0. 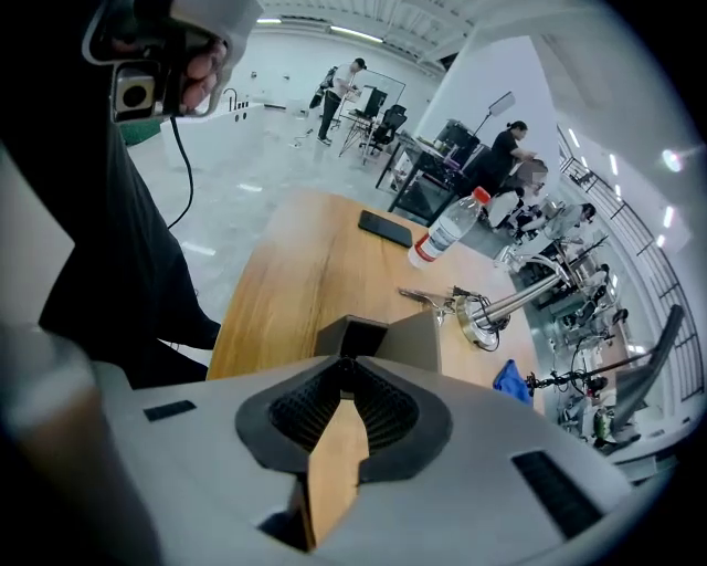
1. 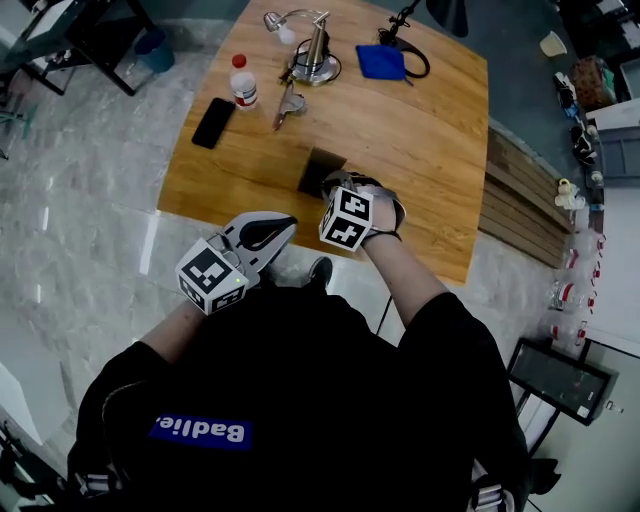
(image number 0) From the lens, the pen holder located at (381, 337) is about 7.0 inches away.
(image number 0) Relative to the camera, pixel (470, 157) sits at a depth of 74.5 inches.
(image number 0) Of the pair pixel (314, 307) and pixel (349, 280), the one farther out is pixel (349, 280).
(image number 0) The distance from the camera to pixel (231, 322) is 8.3 inches.
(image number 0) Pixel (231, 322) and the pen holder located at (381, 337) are 8.4 inches apart.
